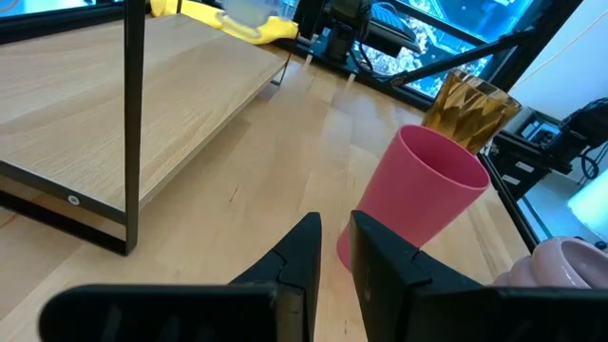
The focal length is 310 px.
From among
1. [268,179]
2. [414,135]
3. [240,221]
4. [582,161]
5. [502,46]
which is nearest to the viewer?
[414,135]

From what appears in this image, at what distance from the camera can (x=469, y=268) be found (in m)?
0.355

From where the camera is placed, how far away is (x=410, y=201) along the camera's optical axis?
0.220 metres

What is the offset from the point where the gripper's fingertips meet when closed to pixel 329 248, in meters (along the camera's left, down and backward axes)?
(-0.012, 0.054, -0.193)

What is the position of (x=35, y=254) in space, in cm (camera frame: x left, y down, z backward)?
(18.0, 5.3, -20.2)

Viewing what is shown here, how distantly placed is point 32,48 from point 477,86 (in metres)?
0.480

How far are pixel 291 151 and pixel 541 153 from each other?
0.700 meters

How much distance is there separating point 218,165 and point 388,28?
53.6 cm

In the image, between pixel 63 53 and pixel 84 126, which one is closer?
pixel 84 126

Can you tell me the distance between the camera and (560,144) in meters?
0.743

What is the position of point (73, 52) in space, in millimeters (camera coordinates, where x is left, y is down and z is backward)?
(239, -125, -311)

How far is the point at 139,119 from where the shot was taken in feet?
0.509

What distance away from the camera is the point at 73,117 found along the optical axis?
0.800 feet

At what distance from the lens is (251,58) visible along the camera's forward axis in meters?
0.475

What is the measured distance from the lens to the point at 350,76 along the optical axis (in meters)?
0.718

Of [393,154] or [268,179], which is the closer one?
[393,154]

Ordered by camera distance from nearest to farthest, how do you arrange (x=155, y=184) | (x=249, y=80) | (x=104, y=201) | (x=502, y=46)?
(x=104, y=201), (x=155, y=184), (x=249, y=80), (x=502, y=46)

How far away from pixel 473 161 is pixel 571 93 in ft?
11.853

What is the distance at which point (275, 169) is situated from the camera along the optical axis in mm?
368

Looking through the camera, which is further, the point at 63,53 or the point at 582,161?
the point at 582,161

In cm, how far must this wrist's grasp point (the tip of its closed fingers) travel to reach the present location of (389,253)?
3.8

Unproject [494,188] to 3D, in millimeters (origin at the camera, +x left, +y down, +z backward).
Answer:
(-348, 26, -565)

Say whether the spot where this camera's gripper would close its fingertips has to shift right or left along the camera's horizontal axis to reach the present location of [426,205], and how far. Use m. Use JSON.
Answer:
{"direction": "right", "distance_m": 0.074}

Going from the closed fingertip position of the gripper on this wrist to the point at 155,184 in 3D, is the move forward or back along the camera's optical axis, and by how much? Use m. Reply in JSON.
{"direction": "forward", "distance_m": 0.116}

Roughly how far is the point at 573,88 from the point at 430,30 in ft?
9.874

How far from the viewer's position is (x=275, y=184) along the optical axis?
347 mm

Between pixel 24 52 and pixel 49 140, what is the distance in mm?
133
